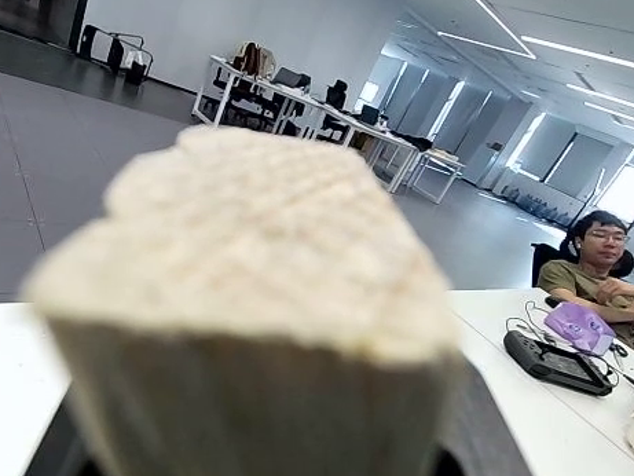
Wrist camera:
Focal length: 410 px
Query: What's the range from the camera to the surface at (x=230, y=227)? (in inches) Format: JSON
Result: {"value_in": 2.3}
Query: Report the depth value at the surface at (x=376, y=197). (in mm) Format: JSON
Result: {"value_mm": 74}
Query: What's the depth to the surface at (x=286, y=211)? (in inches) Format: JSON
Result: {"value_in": 2.5}
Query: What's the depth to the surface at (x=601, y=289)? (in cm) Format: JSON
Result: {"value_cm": 165.9}
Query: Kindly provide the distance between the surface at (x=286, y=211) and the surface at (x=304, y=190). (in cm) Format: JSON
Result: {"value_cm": 0.7}
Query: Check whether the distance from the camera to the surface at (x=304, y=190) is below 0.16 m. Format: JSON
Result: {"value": true}
